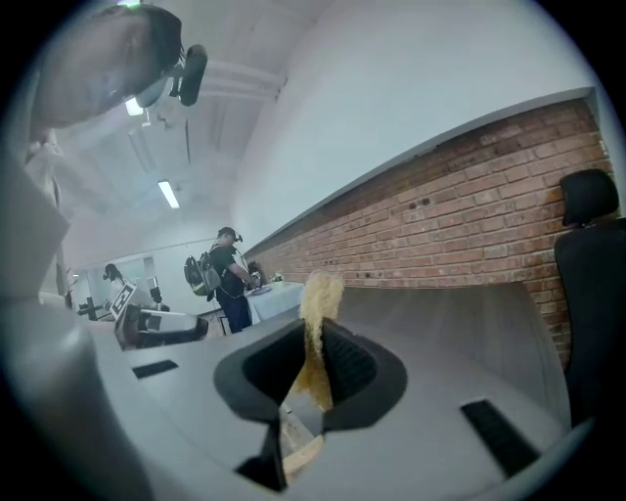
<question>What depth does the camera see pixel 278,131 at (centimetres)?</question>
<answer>125.7cm</answer>
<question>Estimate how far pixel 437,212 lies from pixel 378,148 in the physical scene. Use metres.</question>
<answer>0.419m</answer>
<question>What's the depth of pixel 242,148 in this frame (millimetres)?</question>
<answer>2116mm</answer>
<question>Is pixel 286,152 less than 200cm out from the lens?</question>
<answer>yep</answer>
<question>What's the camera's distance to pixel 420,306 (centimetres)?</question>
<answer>52.7cm</answer>
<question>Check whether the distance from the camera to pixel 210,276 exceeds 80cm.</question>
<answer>yep</answer>
